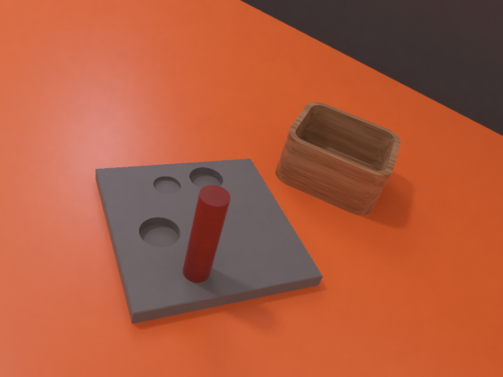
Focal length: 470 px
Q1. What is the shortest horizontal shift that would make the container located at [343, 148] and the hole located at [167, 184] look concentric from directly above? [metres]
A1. 0.13

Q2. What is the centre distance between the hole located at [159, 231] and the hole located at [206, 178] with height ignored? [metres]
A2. 0.06

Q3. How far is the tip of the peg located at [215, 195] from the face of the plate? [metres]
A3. 0.06

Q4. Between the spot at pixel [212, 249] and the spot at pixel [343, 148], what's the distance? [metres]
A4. 0.19

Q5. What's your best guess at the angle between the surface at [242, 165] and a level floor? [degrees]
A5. 0

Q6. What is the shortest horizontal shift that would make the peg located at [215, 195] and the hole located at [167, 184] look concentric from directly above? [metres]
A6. 0.07

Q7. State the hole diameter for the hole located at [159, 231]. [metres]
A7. 0.02

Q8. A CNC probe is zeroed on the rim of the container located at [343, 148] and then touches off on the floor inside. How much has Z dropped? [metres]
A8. 0.03

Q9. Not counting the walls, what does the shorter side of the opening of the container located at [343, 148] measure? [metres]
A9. 0.06

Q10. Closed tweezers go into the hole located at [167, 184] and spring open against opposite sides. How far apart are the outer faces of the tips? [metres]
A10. 0.02

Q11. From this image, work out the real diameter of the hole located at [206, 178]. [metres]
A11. 0.02

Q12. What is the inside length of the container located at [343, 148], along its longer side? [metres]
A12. 0.07

